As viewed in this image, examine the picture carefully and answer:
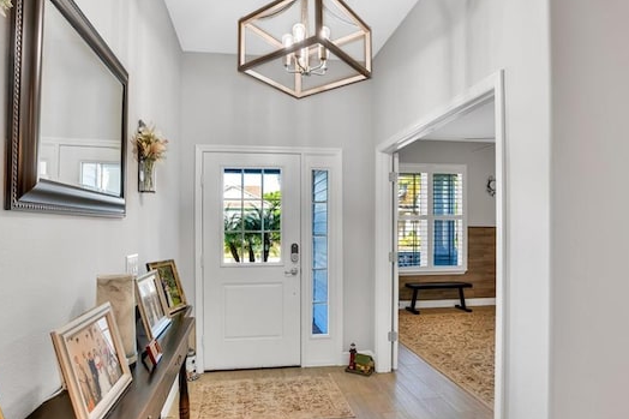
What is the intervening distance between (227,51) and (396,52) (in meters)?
1.50

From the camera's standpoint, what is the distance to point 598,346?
4.84ft

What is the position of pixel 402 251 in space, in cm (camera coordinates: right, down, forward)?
(144, 71, 589)

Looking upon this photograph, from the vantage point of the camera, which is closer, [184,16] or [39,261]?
[39,261]

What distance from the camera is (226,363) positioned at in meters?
3.14

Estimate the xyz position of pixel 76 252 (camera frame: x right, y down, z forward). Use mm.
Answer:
(-833, 152, 1161)

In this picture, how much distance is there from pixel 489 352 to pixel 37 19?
4430mm

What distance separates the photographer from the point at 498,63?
1.77 m

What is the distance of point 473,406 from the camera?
105 inches

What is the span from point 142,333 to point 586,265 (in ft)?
6.01

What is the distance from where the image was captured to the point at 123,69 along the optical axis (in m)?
1.59

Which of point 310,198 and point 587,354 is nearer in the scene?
point 587,354

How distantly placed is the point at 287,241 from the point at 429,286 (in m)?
3.24

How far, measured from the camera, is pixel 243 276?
321cm

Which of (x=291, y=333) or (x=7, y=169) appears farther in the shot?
(x=291, y=333)

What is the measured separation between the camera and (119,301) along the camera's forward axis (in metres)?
1.13

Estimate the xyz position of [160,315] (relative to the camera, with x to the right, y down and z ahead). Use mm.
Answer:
(-709, 485, 1536)

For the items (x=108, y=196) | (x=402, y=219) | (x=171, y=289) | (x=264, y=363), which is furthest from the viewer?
(x=402, y=219)

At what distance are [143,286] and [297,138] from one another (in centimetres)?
221

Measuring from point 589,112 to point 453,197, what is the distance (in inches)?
185

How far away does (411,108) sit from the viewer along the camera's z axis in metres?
2.71

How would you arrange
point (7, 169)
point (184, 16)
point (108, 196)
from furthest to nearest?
point (184, 16) > point (108, 196) > point (7, 169)

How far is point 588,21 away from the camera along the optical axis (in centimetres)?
154
